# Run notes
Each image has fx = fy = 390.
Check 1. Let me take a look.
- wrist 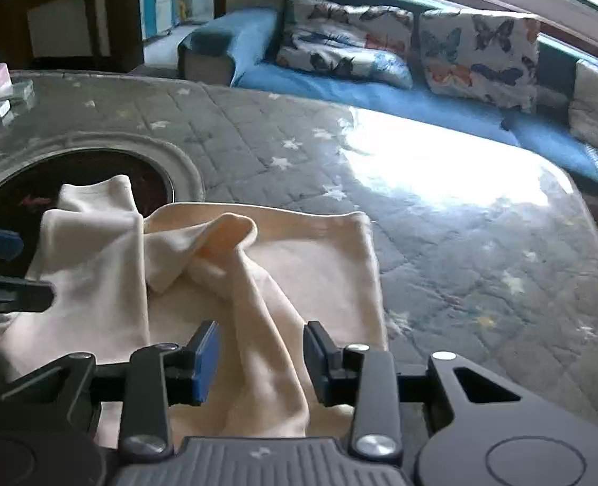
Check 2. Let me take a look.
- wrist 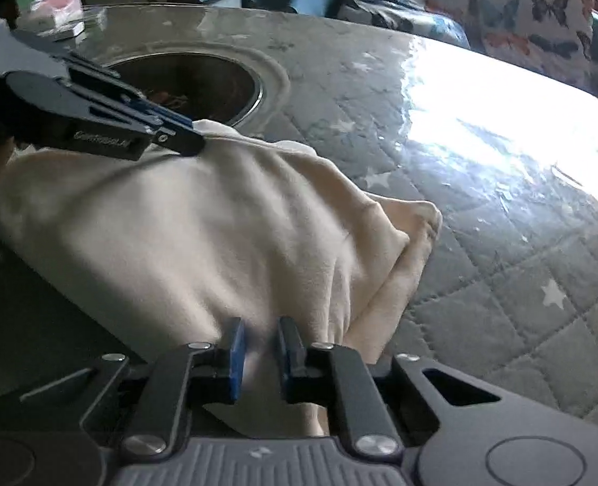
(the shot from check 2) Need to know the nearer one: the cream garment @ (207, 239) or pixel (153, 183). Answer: the cream garment @ (207, 239)
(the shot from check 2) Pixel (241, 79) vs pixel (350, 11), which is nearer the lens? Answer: pixel (241, 79)
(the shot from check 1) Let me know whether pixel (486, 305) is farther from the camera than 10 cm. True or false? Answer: true
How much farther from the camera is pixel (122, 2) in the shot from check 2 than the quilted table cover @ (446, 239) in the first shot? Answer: 179.5 cm
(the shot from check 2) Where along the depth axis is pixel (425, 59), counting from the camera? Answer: approximately 44.5 cm
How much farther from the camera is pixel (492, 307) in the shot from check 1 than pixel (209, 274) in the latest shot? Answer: 14.1 cm
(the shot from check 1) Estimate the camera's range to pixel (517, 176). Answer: approximately 46.7 cm
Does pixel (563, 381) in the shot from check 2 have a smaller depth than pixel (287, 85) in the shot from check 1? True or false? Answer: true
